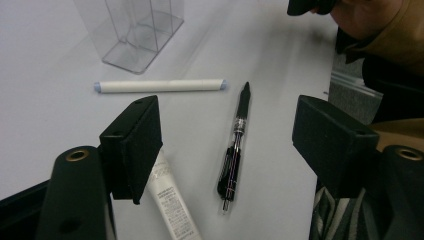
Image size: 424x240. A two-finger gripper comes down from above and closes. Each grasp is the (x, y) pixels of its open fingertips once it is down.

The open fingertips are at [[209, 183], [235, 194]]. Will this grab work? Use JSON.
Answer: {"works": false, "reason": "off_balance"}

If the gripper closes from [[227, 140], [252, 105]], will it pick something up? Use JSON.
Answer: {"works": false, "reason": "slips"}

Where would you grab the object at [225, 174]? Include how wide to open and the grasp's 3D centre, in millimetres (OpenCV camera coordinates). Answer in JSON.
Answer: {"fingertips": [[222, 128], [254, 140]], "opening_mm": 35, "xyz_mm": [27, 14, 224]}

